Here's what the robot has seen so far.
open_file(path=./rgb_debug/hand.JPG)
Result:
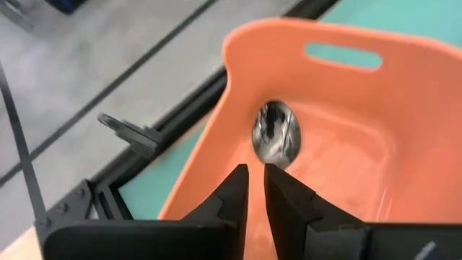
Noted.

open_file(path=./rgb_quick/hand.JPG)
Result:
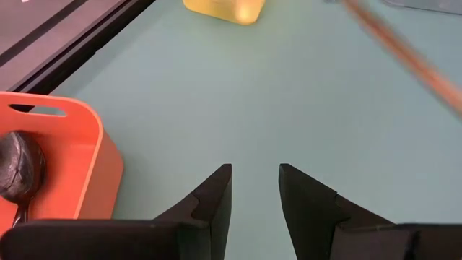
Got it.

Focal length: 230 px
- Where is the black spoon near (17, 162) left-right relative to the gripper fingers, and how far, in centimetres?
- Left 20.3 centimetres
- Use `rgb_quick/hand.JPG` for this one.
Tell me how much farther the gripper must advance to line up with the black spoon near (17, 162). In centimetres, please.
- 8.8 centimetres
